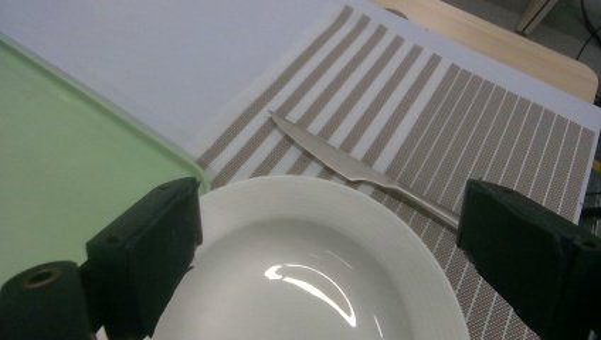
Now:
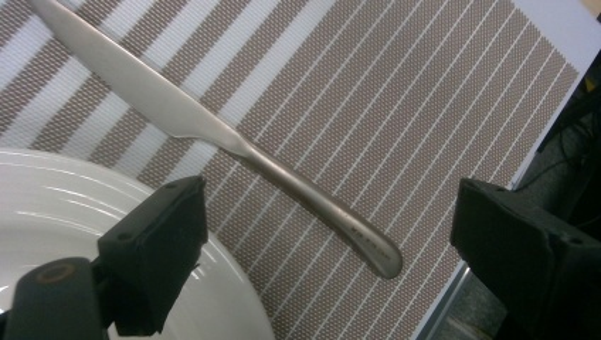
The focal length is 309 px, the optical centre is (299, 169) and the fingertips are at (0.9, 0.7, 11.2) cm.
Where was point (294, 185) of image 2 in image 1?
[424, 207]
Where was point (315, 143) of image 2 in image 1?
[432, 181]
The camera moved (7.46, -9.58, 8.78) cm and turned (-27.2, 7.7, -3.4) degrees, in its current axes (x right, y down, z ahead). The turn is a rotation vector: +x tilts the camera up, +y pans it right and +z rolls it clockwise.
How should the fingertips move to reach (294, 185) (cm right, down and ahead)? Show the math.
In image 1: (424, 207)
Lens distortion: small
Corrected for the turn = (424, 207) rotated by (27.2, -7.7, 3.4) degrees = (384, 63)
Shift in y = 63 − 185 = -122 px
Pixels from centre = 63 − 169 = -106 px
Depth = (focal length × move down − pixels from centre × move ahead) / shift = (309 × (-9.58) − (-106) × 8.78) / (-122) = (-2960.22 − (-930.68)) / (-122) = -2029.54 / (-122) = 16.6 cm
Right of the camera = (x − centre x) × depth / focal length = (294 − 299) × 16.6 / 309 = -0.3 cm
Down from the camera = (y − centre y) × depth / focal length = (185 − 169) × 16.6 / 309 = 0.9 cm
Offset = (right, down, depth) − fingertips = (-0.3, 0.9, 16.6) − (0.9, 0.7, 11.2) = (-1.2, 0.2, 5.4) cm
Between the fingers? no
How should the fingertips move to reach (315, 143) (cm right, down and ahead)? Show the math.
In image 1: (432, 181)
Lens distortion: small
Corrected for the turn = (432, 181) rotated by (27.2, -7.7, 3.4) degrees = (398, 36)
Shift in y = 36 − 143 = -107 px
Pixels from centre = 36 − 169 = -133 px
Depth = (focal length × move down − pixels from centre × move ahead) / shift = (309 × (-9.58) − (-133) × 8.78) / (-107) = (-2960.22 − (-1167.74)) / (-107) = -1792.48 / (-107) = 16.8 cm
Right of the camera = (x − centre x) × depth / focal length = (315 − 299) × 16.8 / 309 = 0.9 cm
Down from the camera = (y − centre y) × depth / focal length = (143 − 169) × 16.8 / 309 = -1.4 cm
Offset = (right, down, depth) − fingertips = (0.9, -1.4, 16.8) − (0.9, 0.7, 11.2) = (0.0, -2.1, 5.6) cm
Between the fingers? no
